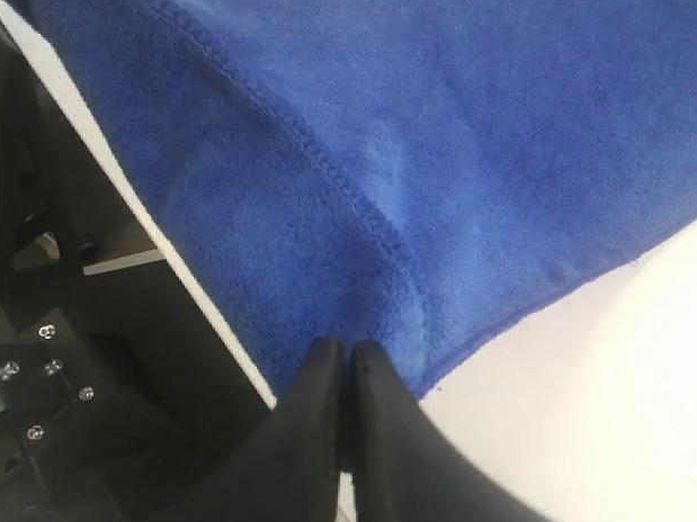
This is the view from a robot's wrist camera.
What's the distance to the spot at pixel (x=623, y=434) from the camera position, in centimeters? ~33.4 cm
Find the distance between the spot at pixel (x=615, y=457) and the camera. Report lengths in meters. ~0.332 m
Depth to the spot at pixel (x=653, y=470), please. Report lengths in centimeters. ~32.8 cm
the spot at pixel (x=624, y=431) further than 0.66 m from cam no
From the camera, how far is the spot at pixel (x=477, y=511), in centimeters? ~6.4 cm
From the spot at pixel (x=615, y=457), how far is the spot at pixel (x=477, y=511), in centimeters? ~31.5 cm
